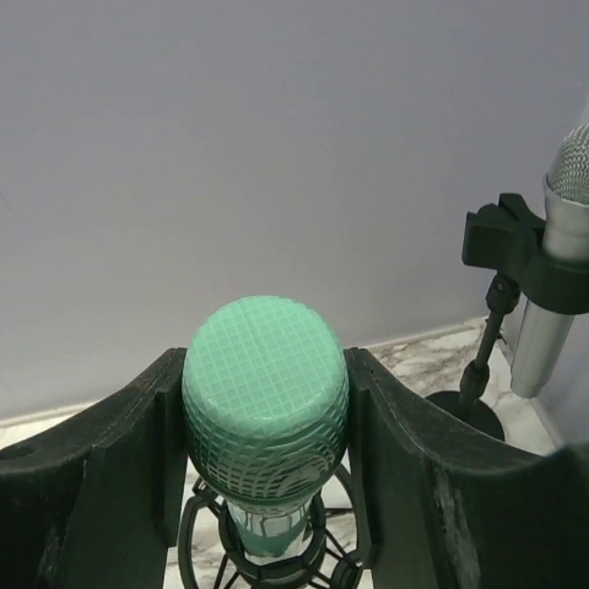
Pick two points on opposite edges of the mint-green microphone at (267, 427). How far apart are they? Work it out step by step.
Real size ≈ 3.7 cm
Endpoints: (187, 427), (345, 427)
Size in pixels = 345 - 187 = 158 px
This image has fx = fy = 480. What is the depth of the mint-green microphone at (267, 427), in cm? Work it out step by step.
Distance = focal length * real size / size in pixels = 480 * 3.7 / 158 = 11.2 cm
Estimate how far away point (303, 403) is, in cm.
10.5
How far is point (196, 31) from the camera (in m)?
0.344
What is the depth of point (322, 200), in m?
0.478
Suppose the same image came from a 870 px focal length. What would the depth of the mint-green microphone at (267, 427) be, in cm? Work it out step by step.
Distance = focal length * real size / size in pixels = 870 * 3.7 / 158 = 20.4 cm
